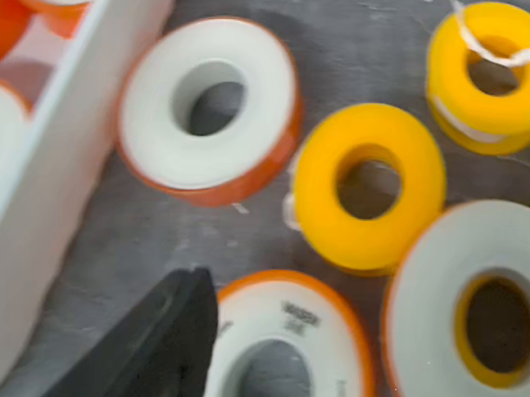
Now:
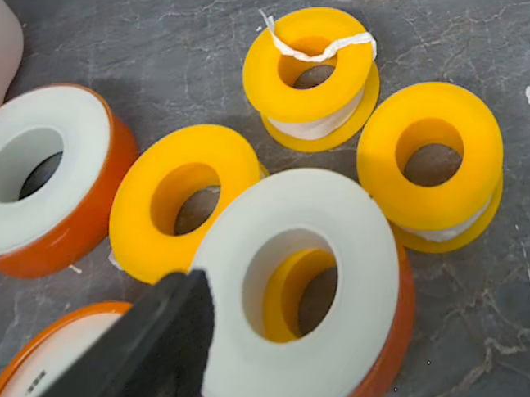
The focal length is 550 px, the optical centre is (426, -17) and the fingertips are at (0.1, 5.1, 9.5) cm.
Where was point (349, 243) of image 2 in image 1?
out of view
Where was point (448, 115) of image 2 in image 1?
out of view
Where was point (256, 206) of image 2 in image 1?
[466, 231]
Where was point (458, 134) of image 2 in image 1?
out of view
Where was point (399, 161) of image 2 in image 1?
out of view
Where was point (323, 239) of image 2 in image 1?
out of view
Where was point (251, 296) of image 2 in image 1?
[455, 324]
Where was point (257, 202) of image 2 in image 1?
[467, 226]
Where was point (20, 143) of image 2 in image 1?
[201, 71]
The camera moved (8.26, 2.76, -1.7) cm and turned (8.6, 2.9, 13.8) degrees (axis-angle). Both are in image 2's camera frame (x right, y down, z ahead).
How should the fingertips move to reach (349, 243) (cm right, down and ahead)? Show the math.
Match in image 1: out of view, so can't triangulate
Estimated depth ≈ 17.6 cm
Right of the camera ≈ -2.5 cm
Down from the camera ≈ 7.8 cm
Offset = (right, down, depth) - fingertips = (-2.5, 7.8, 17.6) - (0.1, 5.1, 9.5) = (-2.6, 2.7, 8.1) cm
Between the fingers? no
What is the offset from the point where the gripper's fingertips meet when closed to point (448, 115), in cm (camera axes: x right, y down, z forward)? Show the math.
Match in image 1: out of view, so can't triangulate
Estimated depth ≈ 22.5 cm
Right of the camera ≈ 0.9 cm
Down from the camera ≈ 5.1 cm
Offset = (right, down, depth) - fingertips = (0.9, 5.1, 22.5) - (0.1, 5.1, 9.5) = (0.8, 0.0, 13.0) cm
Between the fingers? no
